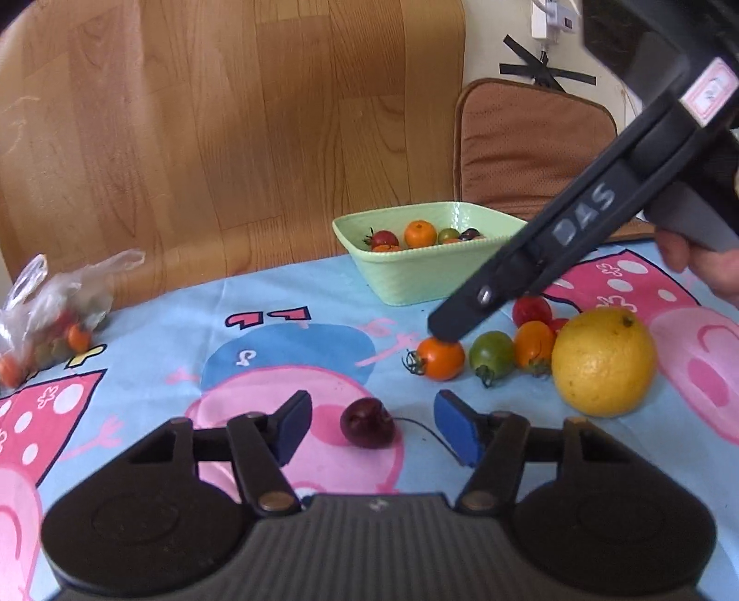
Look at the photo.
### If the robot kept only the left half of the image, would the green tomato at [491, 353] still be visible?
no

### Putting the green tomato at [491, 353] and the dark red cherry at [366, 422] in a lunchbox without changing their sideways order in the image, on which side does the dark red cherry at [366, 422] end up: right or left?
left

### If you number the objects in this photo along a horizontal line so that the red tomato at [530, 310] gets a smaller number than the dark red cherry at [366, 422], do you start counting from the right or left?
right

